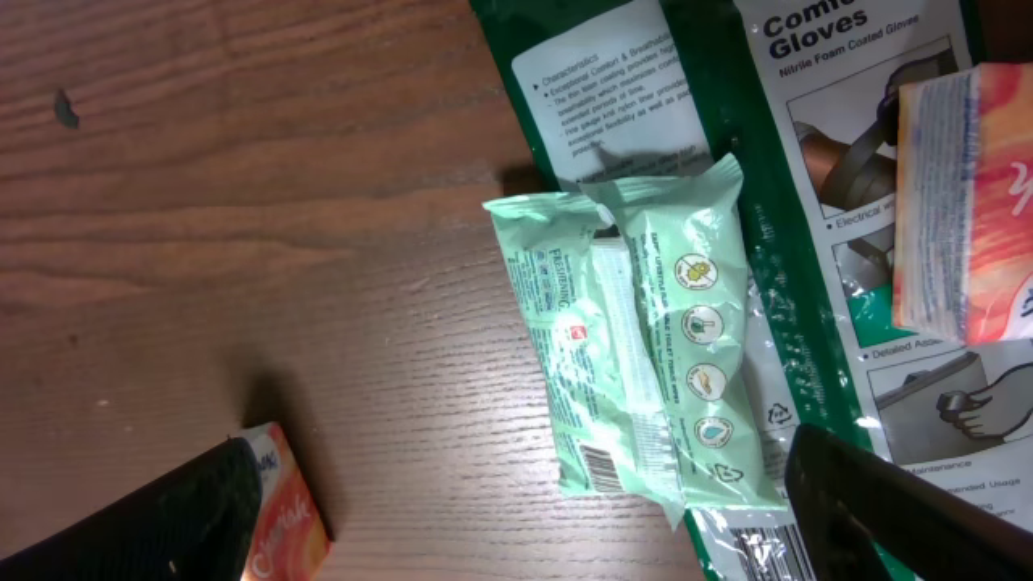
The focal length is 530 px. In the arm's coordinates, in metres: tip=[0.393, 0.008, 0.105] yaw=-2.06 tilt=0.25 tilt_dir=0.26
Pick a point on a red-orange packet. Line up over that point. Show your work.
Red-orange packet: pixel (964, 205)
Going straight down, the gripper lands at: (557, 329)
Error right in the image ≈ 0.108 m
Error up in the image ≈ 0.046 m
Image right, in the arm's axes = (cos(yaw), sin(yaw)) = (cos(-2.06), sin(-2.06)) = (-0.470, -0.883)
Image up, in the arm's axes = (-sin(yaw), cos(yaw)) = (0.883, -0.470)
Move = error right * image right + error up * image up = 0.108 * (-0.470, -0.883) + 0.046 * (0.883, -0.470) = (-0.010, -0.117) m
Goal = tip + move = (0.393, 0.008) + (-0.010, -0.117) = (0.383, -0.109) m
Distance to move = sqrt((-0.010)^2 + (-0.117)^2) = 0.117 m
Lined up already (within 0.02 m)? 0.117 >= 0.02, so no
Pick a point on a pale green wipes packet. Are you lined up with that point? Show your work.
Pale green wipes packet: pixel (641, 342)
Going straight down, the gripper lands at: (557, 329)
Error right in the image ≈ 0.028 m
Error up in the image ≈ -0.002 m
Image right, in the arm's axes = (cos(yaw), sin(yaw)) = (cos(-2.06), sin(-2.06)) = (-0.470, -0.883)
Image up, in the arm's axes = (-sin(yaw), cos(yaw)) = (0.883, -0.470)
Move = error right * image right + error up * image up = 0.028 * (-0.470, -0.883) + (-0.002) * (0.883, -0.470) = (-0.015, -0.024) m
Goal = tip + move = (0.393, 0.008) + (-0.015, -0.024) = (0.378, -0.016) m
Distance to move = sqrt((-0.015)^2 + (-0.024)^2) = 0.028 m
Lined up (within 0.02 m)? 0.028 >= 0.02, so no
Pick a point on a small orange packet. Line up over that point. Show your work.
Small orange packet: pixel (278, 520)
Going straight down, the gripper lands at: (557, 329)
Error right in the image ≈ -0.119 m
Error up in the image ≈ -0.097 m
Image right, in the arm's axes = (cos(yaw), sin(yaw)) = (cos(-2.06), sin(-2.06)) = (-0.470, -0.883)
Image up, in the arm's axes = (-sin(yaw), cos(yaw)) = (0.883, -0.470)
Move = error right * image right + error up * image up = -0.119 * (-0.470, -0.883) + (-0.097) * (0.883, -0.470) = (-0.030, 0.151) m
Goal = tip + move = (0.393, 0.008) + (-0.030, 0.151) = (0.363, 0.159) m
Distance to move = sqrt((-0.030)^2 + 0.151^2) = 0.154 m
Lined up already (within 0.02 m)? 0.154 >= 0.02, so no
